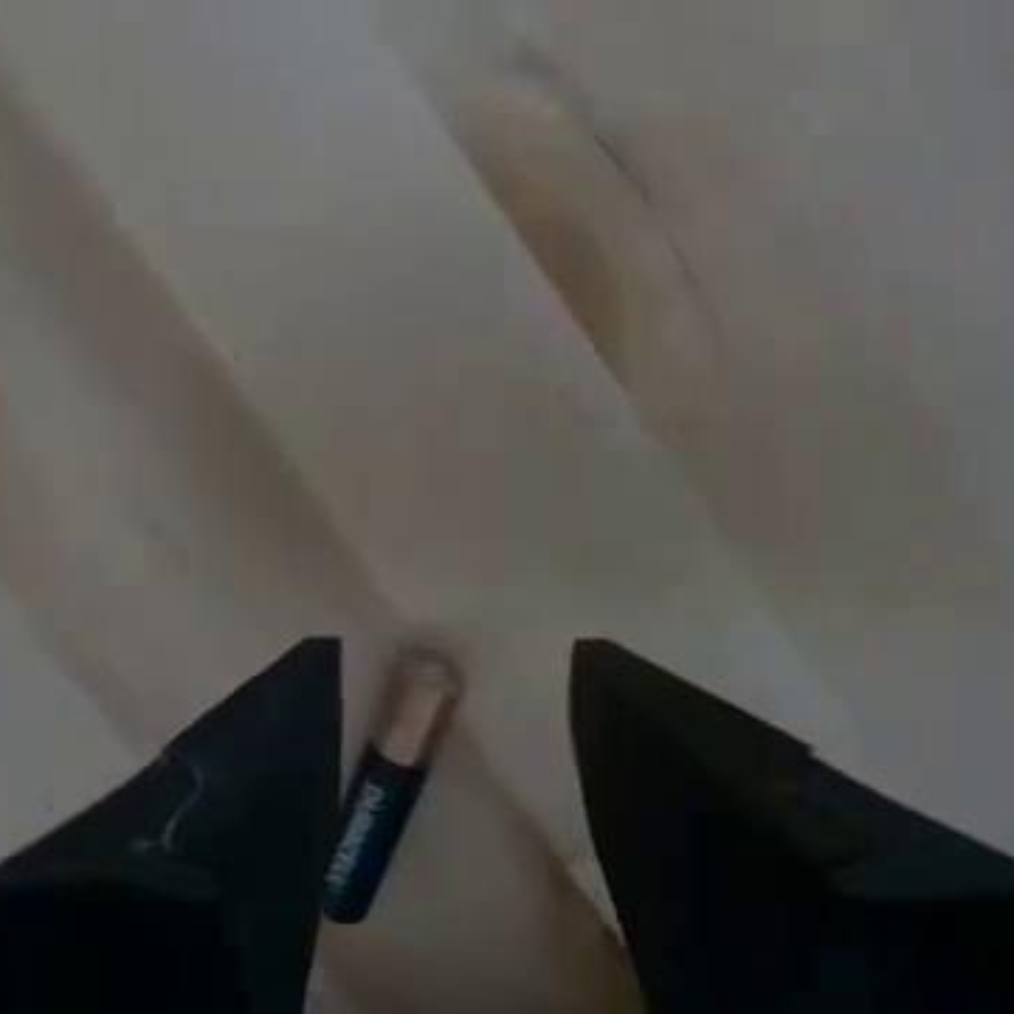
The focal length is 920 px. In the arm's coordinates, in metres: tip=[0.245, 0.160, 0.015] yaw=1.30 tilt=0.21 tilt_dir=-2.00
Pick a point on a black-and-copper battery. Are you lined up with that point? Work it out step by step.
Black-and-copper battery: at (429, 685)
Spot straight below the gripper: (482, 594)
Gap right in the image ≈ -0.006 m
Gap up in the image ≈ -0.015 m
Image right, in the arm's axes = (cos(yaw), sin(yaw)) = (cos(1.30), sin(1.30)) = (0.267, 0.964)
Image up, in the arm's axes = (-sin(yaw), cos(yaw)) = (-0.964, 0.267)
Move = gap right × image right + gap up × image up = -0.006 × (0.267, 0.964) + (-0.015) × (-0.964, 0.267) = (0.013, -0.010) m
Target = tip + move = (0.245, 0.160) + (0.013, -0.010) = (0.258, 0.150) m
Distance to move = √(0.013² + (-0.010)²) = 0.016 m
Lined up (within 0.02 m)? 0.016 < 0.02, so yes
